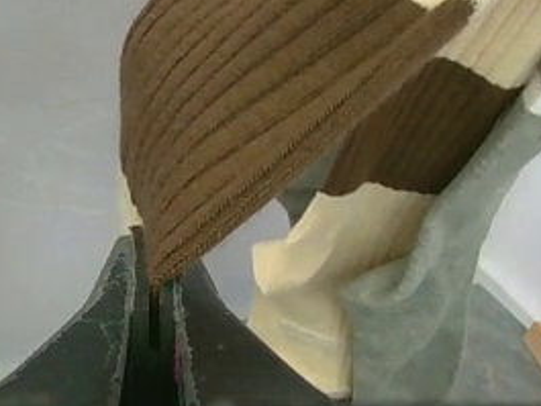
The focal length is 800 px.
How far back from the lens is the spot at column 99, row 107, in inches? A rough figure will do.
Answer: Maybe 20 inches.
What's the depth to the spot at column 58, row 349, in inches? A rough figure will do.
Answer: 4 inches.
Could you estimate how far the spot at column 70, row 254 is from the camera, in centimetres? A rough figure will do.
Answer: Depth: 59 centimetres.
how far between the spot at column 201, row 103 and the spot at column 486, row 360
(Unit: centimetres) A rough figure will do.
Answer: Roughly 66 centimetres.
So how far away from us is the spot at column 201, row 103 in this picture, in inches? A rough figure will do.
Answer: It's 5 inches away.
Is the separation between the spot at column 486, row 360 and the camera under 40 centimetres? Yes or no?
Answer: no
